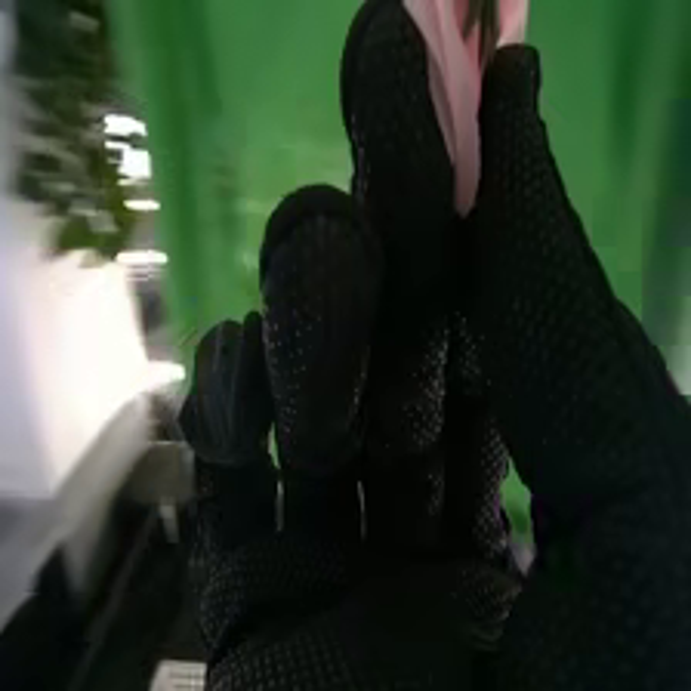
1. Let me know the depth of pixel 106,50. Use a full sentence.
Pixel 106,50 sits 249.9 centimetres from the camera.
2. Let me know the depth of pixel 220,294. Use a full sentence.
Pixel 220,294 sits 127.0 centimetres from the camera.
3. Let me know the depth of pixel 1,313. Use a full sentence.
Pixel 1,313 sits 238.4 centimetres from the camera.
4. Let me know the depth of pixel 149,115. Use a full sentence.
Pixel 149,115 sits 112.8 centimetres from the camera.
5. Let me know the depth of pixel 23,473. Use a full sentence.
Pixel 23,473 sits 265.8 centimetres from the camera.
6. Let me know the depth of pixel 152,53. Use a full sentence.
Pixel 152,53 sits 109.1 centimetres from the camera.
